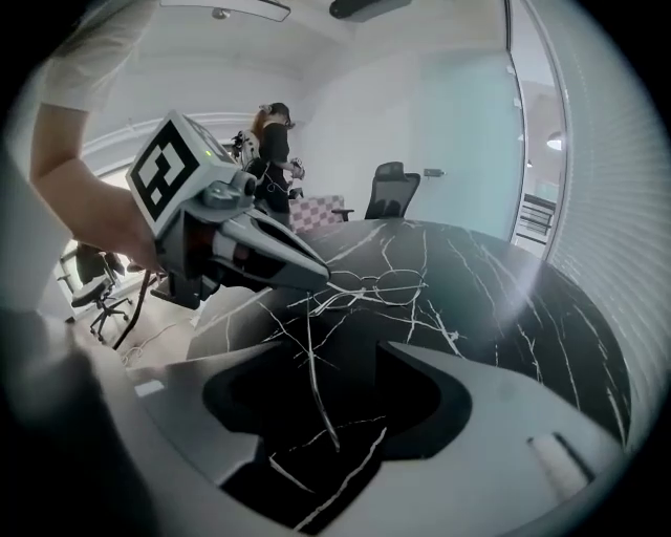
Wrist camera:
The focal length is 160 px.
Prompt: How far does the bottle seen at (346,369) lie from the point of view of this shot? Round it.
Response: bottle not found

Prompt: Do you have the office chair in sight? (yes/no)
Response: yes

